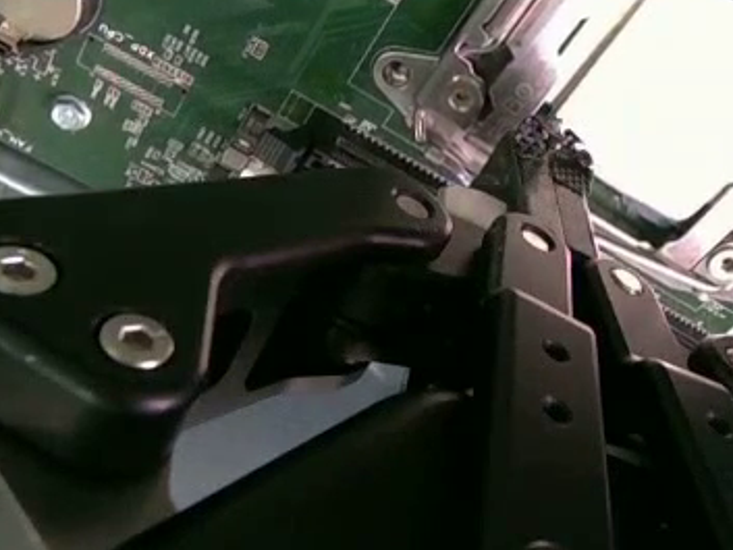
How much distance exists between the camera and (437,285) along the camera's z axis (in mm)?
110

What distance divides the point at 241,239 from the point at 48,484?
1.24 inches

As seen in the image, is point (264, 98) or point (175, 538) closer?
point (175, 538)

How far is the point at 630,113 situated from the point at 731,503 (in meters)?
0.09

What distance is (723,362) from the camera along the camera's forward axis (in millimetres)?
112

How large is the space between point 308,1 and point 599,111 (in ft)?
0.20

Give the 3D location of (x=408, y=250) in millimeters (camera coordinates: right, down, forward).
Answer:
(6, -3, 106)

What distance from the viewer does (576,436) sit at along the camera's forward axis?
8.0 cm

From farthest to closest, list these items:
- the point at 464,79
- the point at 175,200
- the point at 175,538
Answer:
the point at 464,79 > the point at 175,200 > the point at 175,538

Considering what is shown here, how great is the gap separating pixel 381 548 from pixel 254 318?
3.4cm

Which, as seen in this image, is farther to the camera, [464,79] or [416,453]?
[464,79]

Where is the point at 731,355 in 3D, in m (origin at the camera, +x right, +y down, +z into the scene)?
(0.053, 0.012, 0.115)

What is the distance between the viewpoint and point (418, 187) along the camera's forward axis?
0.381 feet

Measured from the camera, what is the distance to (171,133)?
0.18 metres

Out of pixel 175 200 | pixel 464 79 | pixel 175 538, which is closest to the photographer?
pixel 175 538

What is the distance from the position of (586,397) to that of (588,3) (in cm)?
8.4

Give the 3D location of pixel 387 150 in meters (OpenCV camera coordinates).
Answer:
(0.005, -0.026, 0.173)

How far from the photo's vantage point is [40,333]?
7.2cm

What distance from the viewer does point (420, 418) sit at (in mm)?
85

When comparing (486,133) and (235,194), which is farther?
(486,133)

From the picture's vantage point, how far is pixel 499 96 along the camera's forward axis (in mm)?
154

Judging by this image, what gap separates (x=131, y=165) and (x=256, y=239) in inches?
4.01

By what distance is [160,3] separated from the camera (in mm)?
161
